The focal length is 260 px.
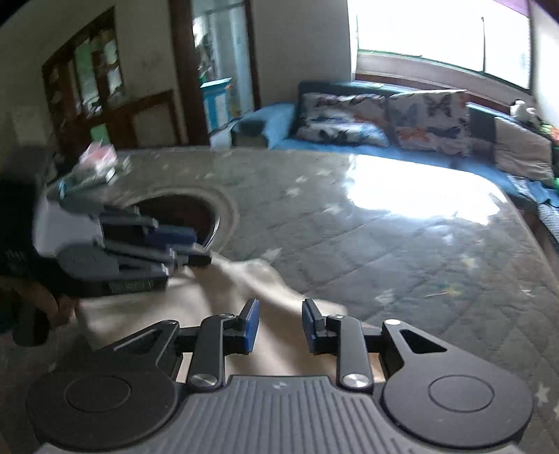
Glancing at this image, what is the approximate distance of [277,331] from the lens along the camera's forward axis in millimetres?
177

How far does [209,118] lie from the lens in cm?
286.9

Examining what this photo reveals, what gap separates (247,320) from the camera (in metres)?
0.104

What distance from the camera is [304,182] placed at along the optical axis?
0.406 meters

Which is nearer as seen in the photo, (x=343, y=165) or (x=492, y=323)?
(x=492, y=323)

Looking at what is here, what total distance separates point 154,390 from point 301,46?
2177mm

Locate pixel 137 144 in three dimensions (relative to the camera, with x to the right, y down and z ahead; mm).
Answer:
(-1630, -1108, 2469)

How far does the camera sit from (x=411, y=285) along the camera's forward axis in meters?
0.230

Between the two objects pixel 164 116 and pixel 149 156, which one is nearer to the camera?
pixel 149 156

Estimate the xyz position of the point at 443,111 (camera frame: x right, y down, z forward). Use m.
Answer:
(1.110, -0.890, 1.353)

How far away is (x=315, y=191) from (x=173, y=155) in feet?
1.308

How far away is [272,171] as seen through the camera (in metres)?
0.449

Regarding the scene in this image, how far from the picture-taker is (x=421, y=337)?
0.074 meters

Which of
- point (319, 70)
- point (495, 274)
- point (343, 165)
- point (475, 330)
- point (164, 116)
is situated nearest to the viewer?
point (475, 330)

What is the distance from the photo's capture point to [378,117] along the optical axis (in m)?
1.556

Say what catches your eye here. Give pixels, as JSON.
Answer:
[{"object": "garment", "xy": [224, 300]}]

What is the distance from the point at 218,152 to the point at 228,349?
21.26 inches

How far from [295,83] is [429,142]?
3.679 ft
